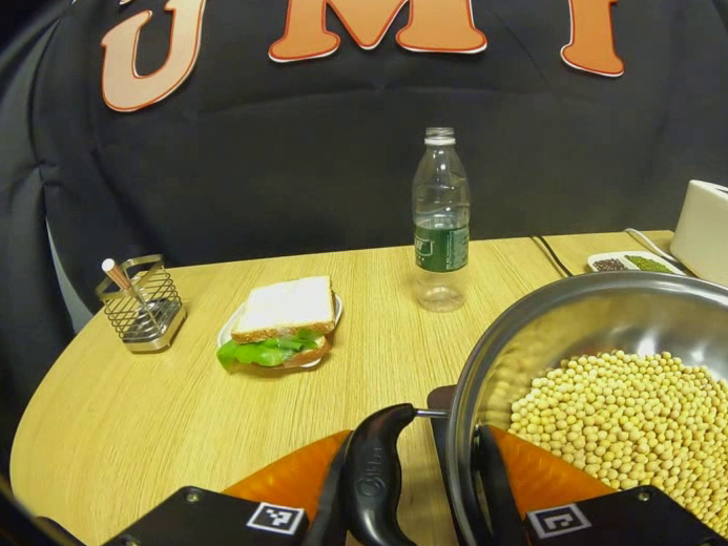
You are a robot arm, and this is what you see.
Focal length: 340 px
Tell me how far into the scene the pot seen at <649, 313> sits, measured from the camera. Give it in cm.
17.4 centimeters
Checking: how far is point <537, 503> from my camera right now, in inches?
2.5 inches
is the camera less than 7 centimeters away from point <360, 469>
No
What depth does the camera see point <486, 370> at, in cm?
13.7 centimeters
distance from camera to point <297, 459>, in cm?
10.4 centimeters
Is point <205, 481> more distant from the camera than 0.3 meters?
No
